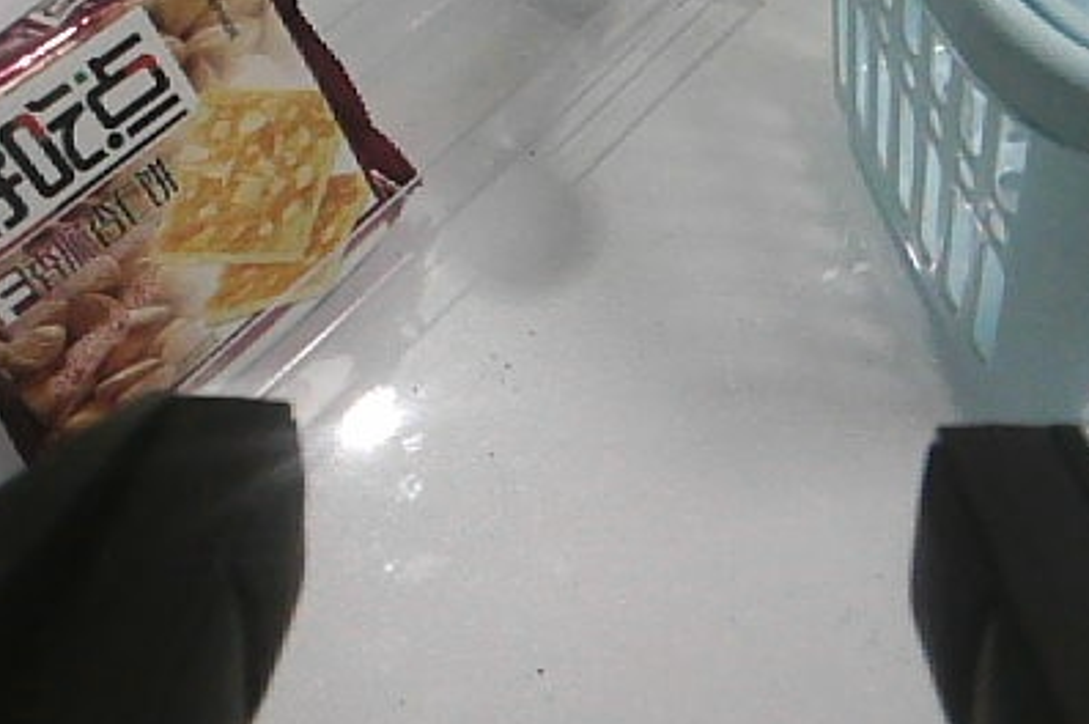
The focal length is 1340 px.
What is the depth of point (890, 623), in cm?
37.6
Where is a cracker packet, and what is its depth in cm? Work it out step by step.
Pixel: (152, 168)
Opposite edges: (9, 29), (218, 355)
Apparent size = sqrt((218 - 9)^2 + (355 - 29)^2) = 387 px
Physical size ≈ 11.2 cm
Distance from the camera = focal length * physical size / apparent size = 1340 * 11.2 / 387 = 38.8 cm
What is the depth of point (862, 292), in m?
0.446
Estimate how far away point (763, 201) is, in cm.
47.1
